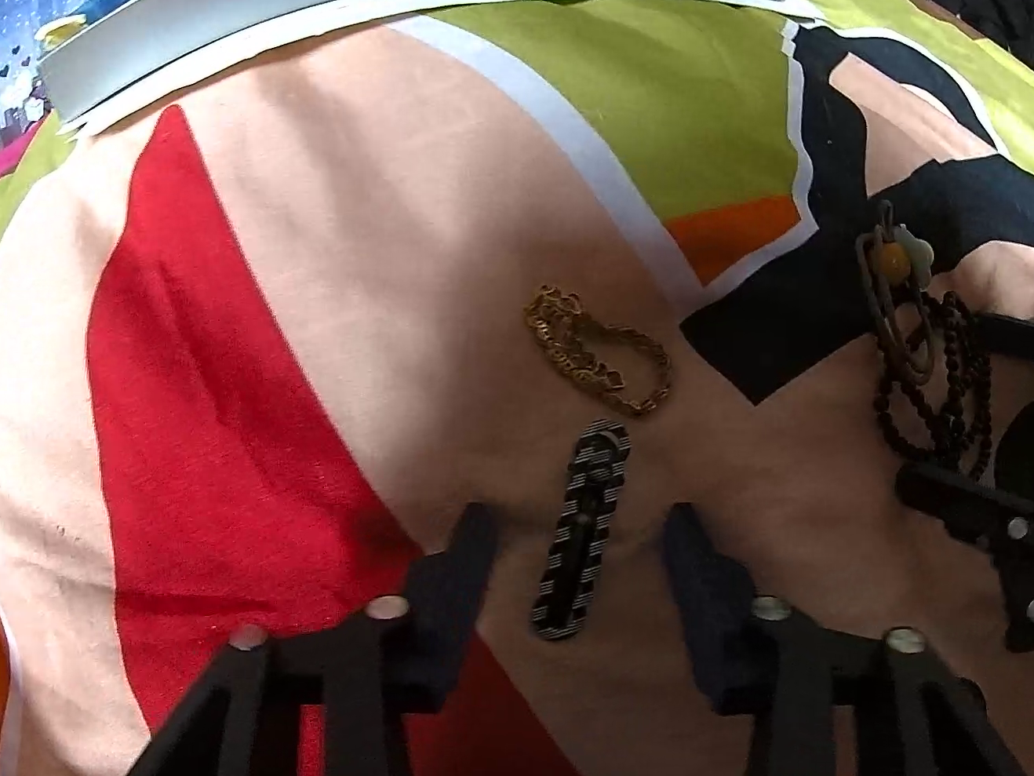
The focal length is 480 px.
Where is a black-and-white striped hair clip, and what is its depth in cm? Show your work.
Position in the image: (584, 530)
Opposite edges: (557, 525), (607, 537)
Size in pixels = sqrt((607 - 557)**2 + (537 - 525)**2) = 51 px
Actual size ~ 1.3 cm
Depth = focal length * actual size / size in pixels = 480 * 1.3 / 51 = 12.2 cm
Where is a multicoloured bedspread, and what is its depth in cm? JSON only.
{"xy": [258, 256], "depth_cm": 11.1}
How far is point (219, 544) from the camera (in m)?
0.09
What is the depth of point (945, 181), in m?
0.15
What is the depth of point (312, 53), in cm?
11.3
